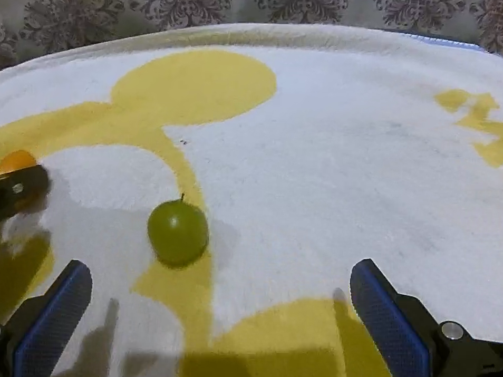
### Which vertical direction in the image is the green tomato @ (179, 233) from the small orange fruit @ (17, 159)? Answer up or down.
down

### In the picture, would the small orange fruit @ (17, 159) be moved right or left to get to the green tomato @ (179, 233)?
right

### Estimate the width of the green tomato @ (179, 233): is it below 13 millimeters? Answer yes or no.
no

